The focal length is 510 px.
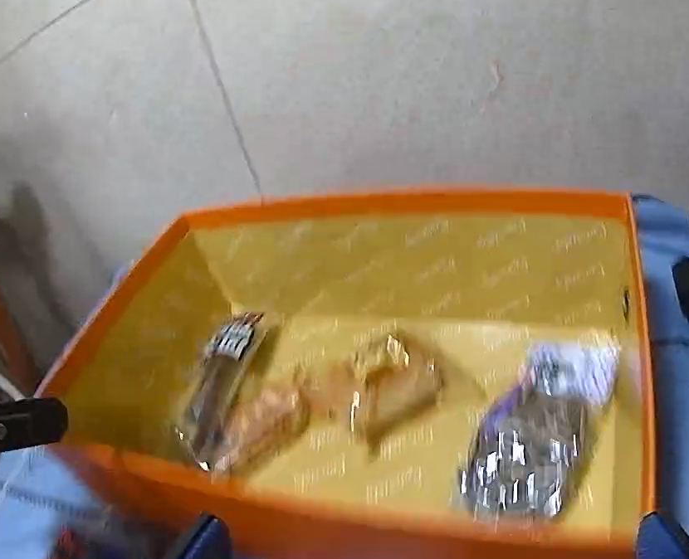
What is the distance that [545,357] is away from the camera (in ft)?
1.026

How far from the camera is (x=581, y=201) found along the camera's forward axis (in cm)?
28.2

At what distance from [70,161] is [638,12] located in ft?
1.919

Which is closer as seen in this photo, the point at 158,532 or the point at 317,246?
the point at 158,532

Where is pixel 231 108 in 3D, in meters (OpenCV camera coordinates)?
(-0.107, -0.158, 0.444)

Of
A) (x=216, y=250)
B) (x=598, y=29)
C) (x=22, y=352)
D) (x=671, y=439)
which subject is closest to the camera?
(x=671, y=439)

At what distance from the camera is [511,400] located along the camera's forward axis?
29.0cm

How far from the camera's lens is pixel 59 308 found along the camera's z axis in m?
0.761

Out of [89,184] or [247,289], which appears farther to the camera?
[89,184]

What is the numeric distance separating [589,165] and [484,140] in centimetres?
8.7

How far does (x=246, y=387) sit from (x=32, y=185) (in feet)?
1.496

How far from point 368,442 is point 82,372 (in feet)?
0.658

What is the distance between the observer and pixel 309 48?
1.270ft

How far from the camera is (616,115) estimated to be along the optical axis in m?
0.337

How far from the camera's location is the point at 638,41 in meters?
0.295

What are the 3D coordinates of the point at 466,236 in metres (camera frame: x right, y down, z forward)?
(0.079, -0.029, 0.331)

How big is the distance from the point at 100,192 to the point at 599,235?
0.533 m

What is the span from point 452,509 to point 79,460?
0.215 m

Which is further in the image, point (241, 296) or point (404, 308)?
point (241, 296)

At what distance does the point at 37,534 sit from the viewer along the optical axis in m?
0.338

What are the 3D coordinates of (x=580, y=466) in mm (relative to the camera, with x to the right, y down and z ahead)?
(131, 103, 250)

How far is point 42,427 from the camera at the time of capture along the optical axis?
17.5cm

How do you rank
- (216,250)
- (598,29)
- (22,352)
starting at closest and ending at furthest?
1. (598,29)
2. (216,250)
3. (22,352)
